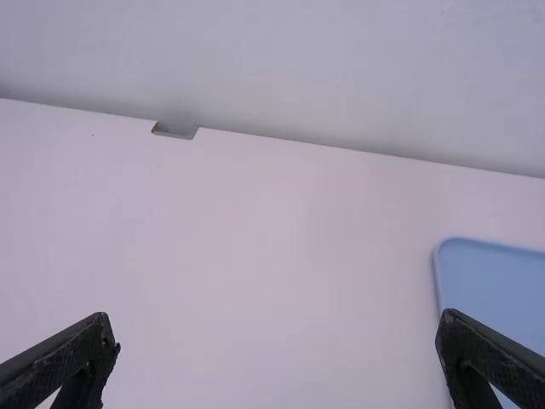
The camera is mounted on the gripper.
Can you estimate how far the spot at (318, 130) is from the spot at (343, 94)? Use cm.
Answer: 7.0
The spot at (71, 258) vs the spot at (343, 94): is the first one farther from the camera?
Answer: no
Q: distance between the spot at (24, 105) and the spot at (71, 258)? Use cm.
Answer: 32.2
